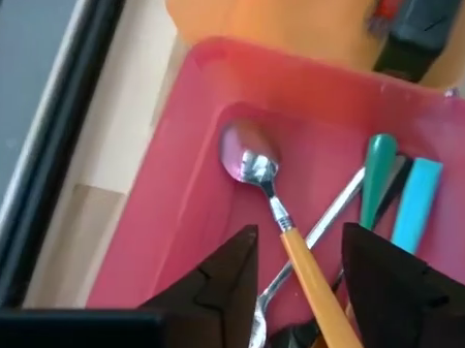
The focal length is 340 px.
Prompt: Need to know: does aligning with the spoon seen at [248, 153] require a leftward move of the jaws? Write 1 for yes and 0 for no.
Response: 1

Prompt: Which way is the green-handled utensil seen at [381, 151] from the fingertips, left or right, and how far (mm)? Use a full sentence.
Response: The lateral move that lines the hand up with the green-handled utensil seen at [381, 151] is 69 millimetres right.

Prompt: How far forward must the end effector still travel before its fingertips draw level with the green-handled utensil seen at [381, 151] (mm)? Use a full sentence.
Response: The gripper's remaining advance to be level with the green-handled utensil seen at [381, 151] is 135 millimetres.

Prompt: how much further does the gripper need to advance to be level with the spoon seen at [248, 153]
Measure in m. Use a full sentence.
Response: The forward offset of the spoon seen at [248, 153] from the gripper's fingertips along the tool axis is 0.136 metres.

